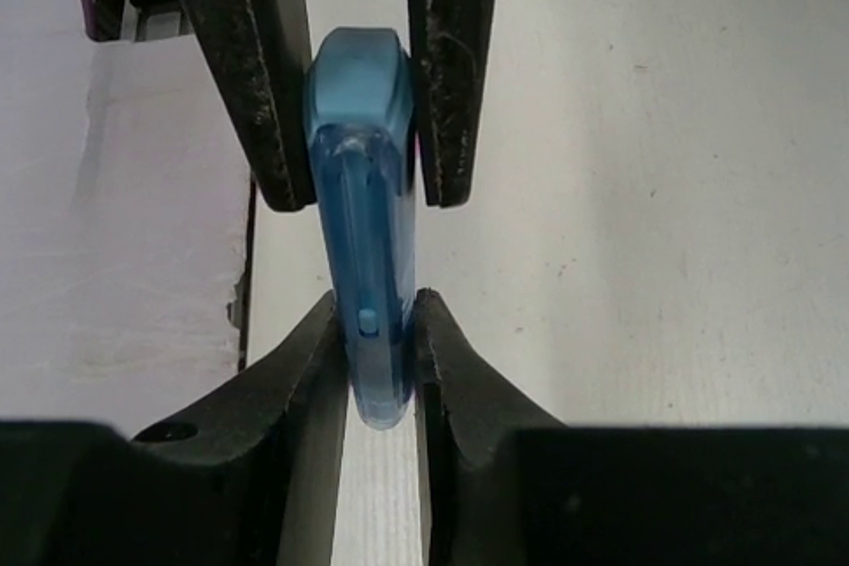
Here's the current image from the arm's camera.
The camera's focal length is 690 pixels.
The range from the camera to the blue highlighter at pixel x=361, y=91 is 0.09m.
